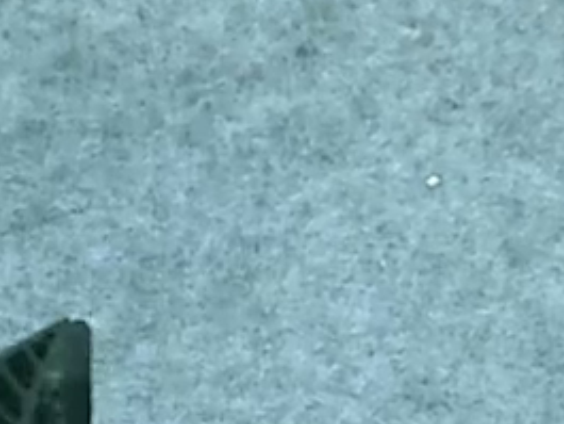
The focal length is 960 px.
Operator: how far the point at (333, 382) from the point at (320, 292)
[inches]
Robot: 0.7 in
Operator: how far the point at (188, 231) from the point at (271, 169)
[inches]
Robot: 0.7 in
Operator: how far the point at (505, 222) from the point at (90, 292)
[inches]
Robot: 3.0 in
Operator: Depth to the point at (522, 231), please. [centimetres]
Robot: 18.5 cm
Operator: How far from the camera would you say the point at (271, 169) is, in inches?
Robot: 6.8 in
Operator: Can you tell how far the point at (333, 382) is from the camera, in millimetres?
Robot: 181 mm
